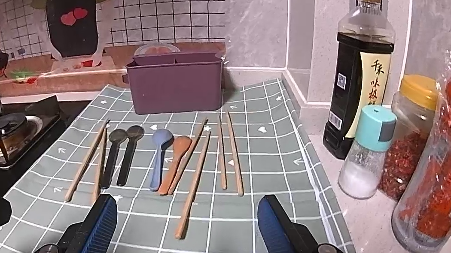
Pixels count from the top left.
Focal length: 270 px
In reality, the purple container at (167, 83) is 7.1 inches wide.
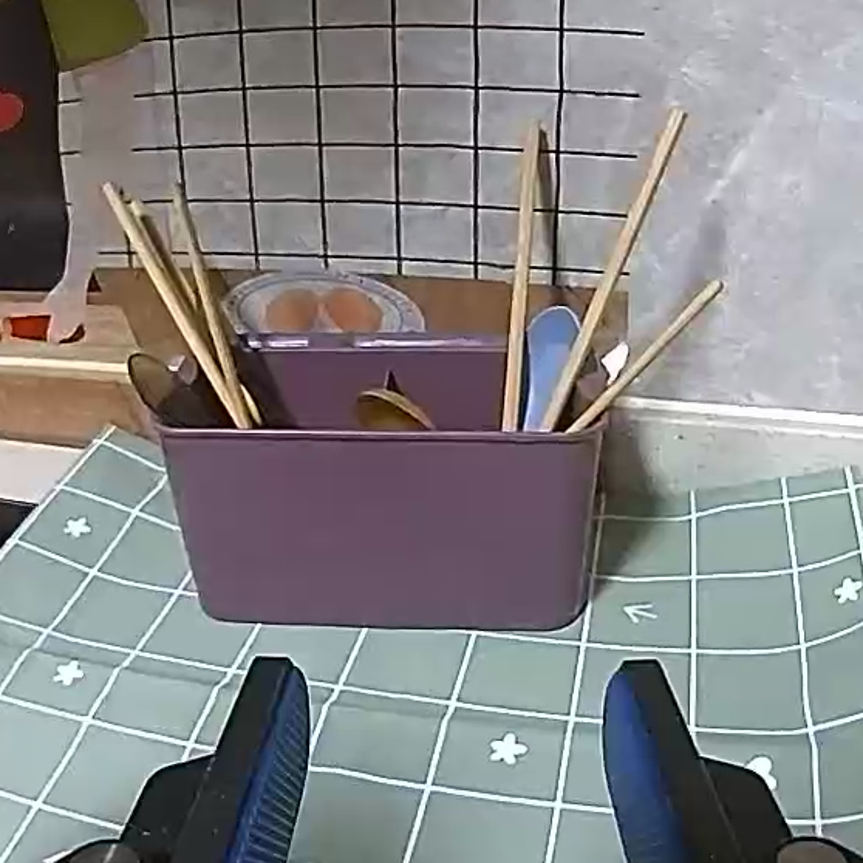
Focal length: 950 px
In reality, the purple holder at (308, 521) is 7.1 inches wide.
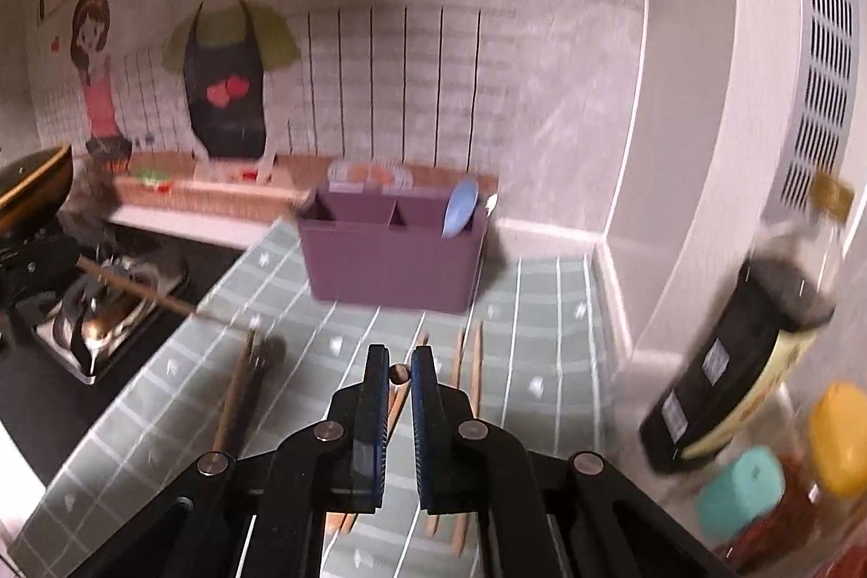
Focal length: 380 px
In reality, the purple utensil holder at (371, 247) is 5.0 inches wide.
